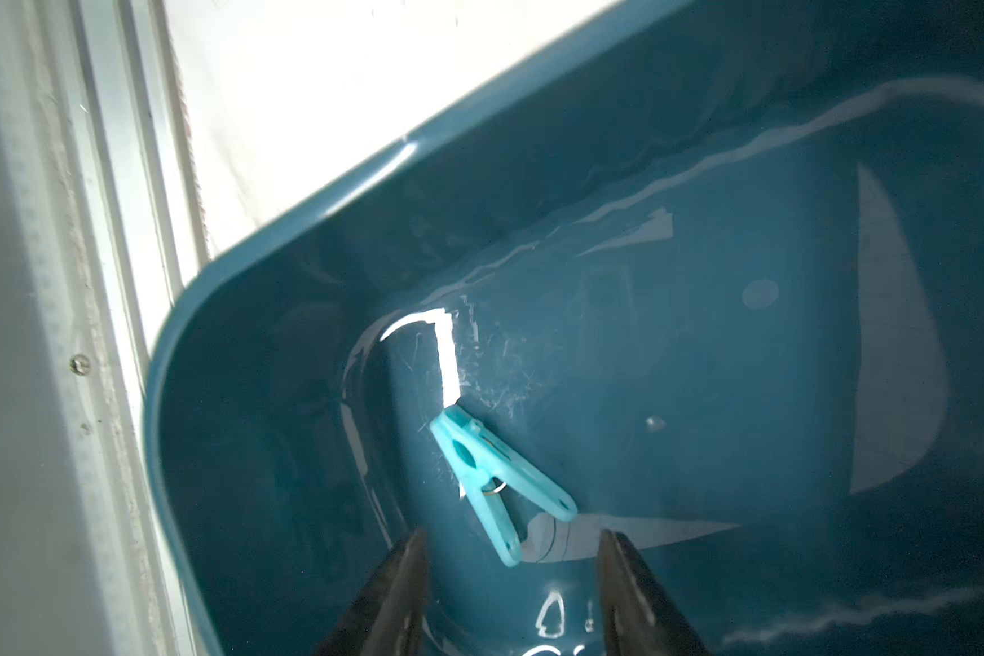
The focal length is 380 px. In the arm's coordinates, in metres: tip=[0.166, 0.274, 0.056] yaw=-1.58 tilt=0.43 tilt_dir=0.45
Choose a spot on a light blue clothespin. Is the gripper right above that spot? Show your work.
Light blue clothespin: at (479, 457)
Spot straight below the gripper: (537, 488)
Gap right in the image: about -0.020 m
Gap up in the image: about 0.009 m
Image right, in the arm's axes = (cos(yaw), sin(yaw)) = (cos(-1.58), sin(-1.58)) = (-0.009, -1.000)
Image up, in the arm's axes = (-sin(yaw), cos(yaw)) = (1.000, -0.009)
Move = gap right * image right + gap up * image up = -0.020 * (-0.009, -1.000) + 0.009 * (1.000, -0.009) = (0.009, 0.020) m
Goal = tip + move = (0.166, 0.274) + (0.009, 0.020) = (0.175, 0.294) m
Distance to move = sqrt(0.009^2 + 0.020^2) = 0.022 m
Lined up (within 0.02 m)? 0.022 >= 0.02, so no
